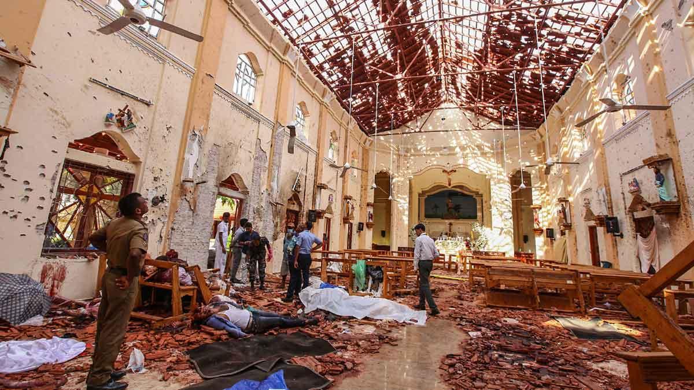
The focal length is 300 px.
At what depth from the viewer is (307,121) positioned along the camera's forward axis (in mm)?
13180

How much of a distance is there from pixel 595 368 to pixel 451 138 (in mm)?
17260

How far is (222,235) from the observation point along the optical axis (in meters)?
7.60

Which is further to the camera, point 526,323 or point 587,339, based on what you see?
point 526,323

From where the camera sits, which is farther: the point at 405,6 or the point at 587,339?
the point at 405,6

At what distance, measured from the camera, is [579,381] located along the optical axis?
3107 millimetres

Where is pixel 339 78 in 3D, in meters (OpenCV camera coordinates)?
(-0.33, -5.38, 14.08)

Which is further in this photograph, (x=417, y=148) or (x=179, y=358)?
(x=417, y=148)

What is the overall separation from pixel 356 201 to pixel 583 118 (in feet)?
36.9

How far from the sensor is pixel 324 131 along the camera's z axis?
14.0m

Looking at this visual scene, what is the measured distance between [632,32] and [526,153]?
9878 millimetres

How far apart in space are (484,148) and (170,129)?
678 inches

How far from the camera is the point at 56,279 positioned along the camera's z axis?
4.85 m

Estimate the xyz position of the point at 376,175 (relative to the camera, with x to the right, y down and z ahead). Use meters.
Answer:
(2.22, -1.50, 23.16)

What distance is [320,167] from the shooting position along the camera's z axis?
541 inches

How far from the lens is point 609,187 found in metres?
10.2

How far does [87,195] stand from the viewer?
18.1 ft

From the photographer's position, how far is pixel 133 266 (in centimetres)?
257

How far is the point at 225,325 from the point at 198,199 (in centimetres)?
431

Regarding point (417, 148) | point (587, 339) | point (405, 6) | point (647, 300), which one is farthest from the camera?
point (417, 148)

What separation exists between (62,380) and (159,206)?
171 inches

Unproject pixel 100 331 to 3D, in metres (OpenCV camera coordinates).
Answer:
(-2.06, 1.15, 2.55)

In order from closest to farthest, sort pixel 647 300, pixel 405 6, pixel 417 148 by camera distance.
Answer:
pixel 647 300
pixel 405 6
pixel 417 148
